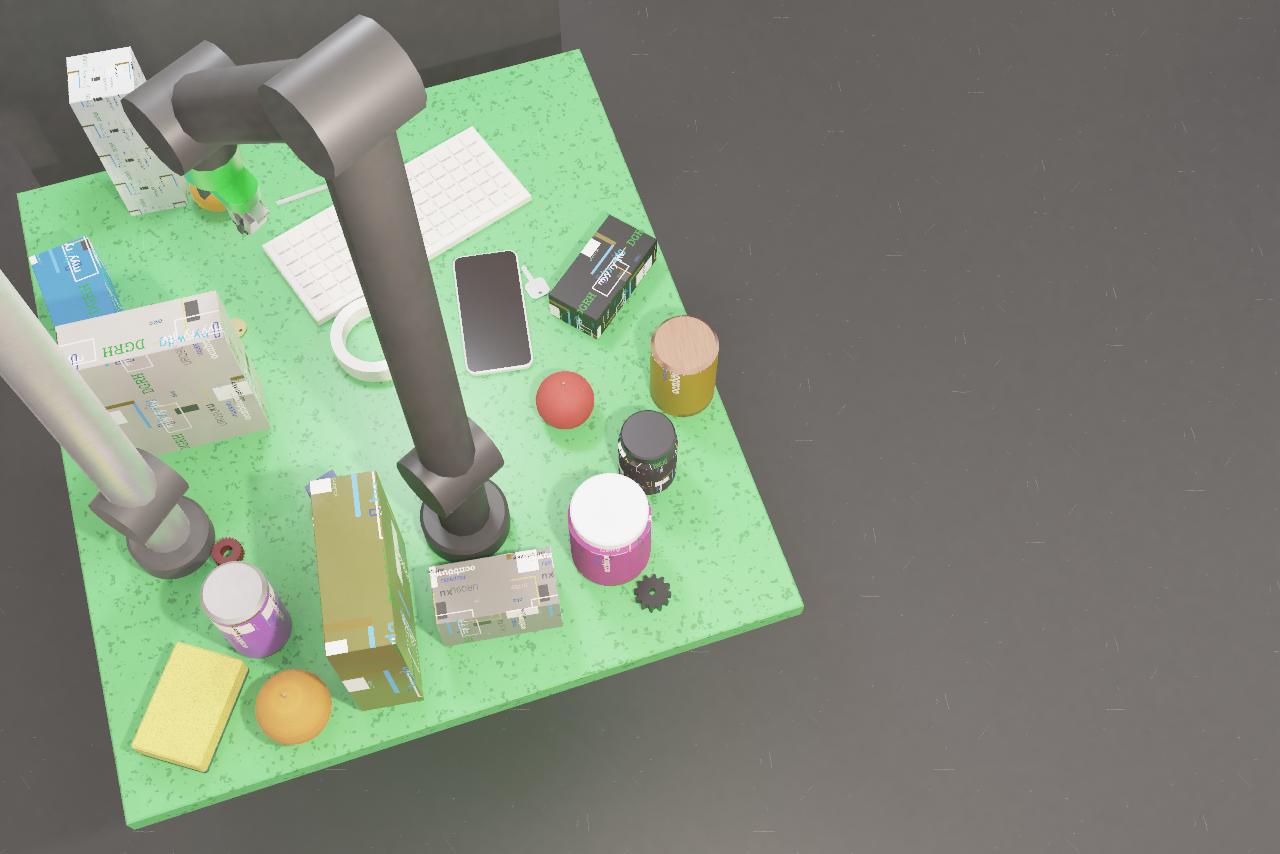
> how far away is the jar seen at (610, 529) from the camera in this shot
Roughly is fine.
approximately 1.4 meters
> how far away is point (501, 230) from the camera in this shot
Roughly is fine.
approximately 1.7 meters
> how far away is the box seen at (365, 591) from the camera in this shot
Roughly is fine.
approximately 1.3 meters
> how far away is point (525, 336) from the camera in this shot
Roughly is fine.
approximately 1.7 meters
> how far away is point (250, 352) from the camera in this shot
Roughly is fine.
approximately 1.7 meters
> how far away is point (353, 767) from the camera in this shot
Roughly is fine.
approximately 2.1 meters
